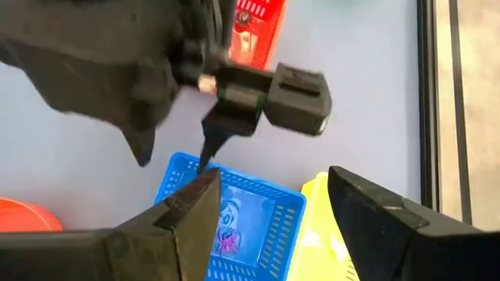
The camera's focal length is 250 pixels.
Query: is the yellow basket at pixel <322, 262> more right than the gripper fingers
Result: yes
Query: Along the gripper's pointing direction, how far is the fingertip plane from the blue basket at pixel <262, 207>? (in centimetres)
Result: 17.5 centimetres
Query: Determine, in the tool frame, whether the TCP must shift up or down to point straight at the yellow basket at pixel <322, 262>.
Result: down
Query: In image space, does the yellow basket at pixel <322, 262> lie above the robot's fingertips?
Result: no
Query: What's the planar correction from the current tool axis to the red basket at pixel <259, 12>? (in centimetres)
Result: right: 0.4 centimetres, up: 9.6 centimetres
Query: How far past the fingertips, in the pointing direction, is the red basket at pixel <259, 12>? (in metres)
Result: 0.290 metres
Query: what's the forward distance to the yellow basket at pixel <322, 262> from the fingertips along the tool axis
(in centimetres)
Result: 15.6 centimetres
